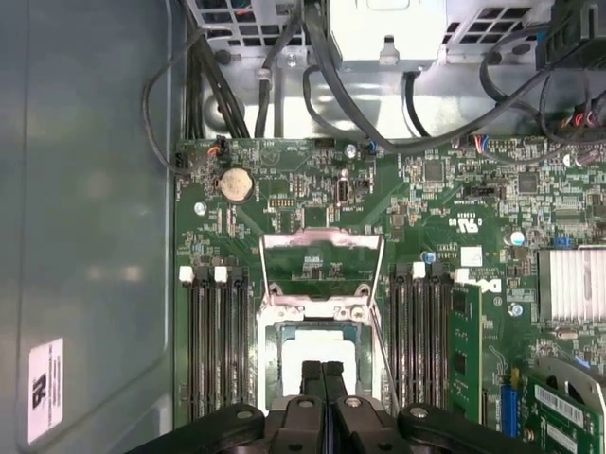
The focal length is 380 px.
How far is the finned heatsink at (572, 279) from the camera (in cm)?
22.6
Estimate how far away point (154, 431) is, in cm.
21.7
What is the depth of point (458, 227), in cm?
23.2
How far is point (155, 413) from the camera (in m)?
0.22
